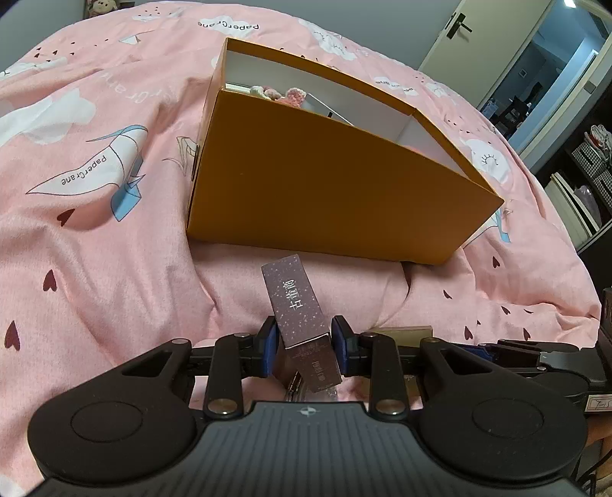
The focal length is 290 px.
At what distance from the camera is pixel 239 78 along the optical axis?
291mm

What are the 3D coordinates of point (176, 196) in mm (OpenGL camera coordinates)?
(-107, 47, -214)

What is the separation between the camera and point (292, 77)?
30.6cm

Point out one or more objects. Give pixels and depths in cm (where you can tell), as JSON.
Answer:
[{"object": "open orange cardboard box", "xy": [337, 184], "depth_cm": 19.4}, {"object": "olive-gold box", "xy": [404, 333]}, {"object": "slim purple speckled box", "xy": [296, 306], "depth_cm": 14.0}, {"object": "doorway", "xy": [551, 68]}]

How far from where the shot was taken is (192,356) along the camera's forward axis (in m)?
0.090

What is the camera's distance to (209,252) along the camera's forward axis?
0.208 meters

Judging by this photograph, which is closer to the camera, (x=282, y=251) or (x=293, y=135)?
(x=293, y=135)

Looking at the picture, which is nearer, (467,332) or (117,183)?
(117,183)

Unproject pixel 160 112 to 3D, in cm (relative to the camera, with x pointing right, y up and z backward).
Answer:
(-16.0, 15.5, -25.5)

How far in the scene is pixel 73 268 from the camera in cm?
12.3

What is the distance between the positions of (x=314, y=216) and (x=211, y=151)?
9.3 cm

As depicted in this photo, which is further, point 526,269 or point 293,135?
point 526,269

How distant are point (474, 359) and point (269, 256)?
177 millimetres

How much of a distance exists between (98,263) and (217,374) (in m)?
0.129

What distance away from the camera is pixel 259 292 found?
0.204 meters

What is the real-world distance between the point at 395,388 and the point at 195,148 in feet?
0.970

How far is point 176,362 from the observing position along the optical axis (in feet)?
0.255

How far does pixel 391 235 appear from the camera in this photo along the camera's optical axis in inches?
10.02
